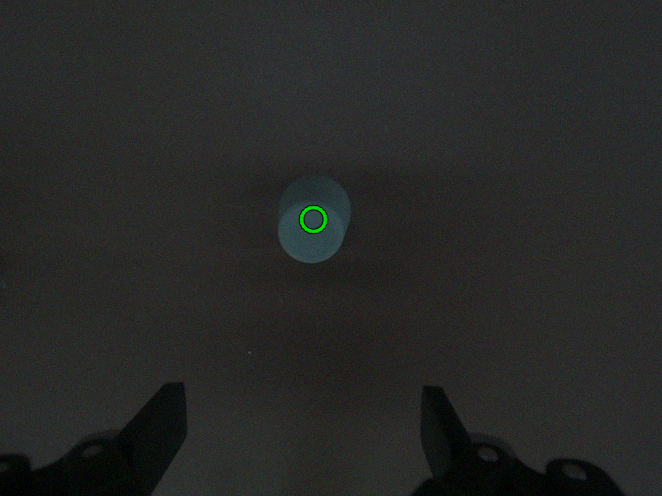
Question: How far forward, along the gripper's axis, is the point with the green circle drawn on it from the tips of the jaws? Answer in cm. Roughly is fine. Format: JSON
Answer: {"answer_cm": 18}

